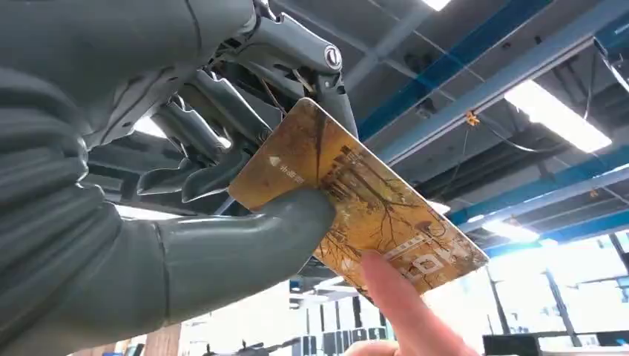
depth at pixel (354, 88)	2.5m
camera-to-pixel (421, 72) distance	2.3m
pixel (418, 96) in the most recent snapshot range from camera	2.3m
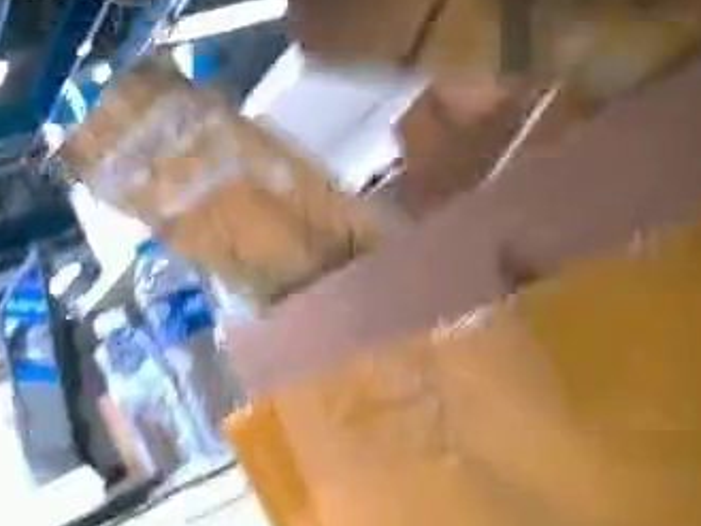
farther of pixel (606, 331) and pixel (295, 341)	pixel (295, 341)
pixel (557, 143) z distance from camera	0.1m
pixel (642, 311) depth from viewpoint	0.1m
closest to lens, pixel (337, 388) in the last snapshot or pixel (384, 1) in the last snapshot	pixel (384, 1) in the last snapshot
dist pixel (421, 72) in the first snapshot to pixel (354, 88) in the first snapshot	0.5m
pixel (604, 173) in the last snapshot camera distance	0.1m
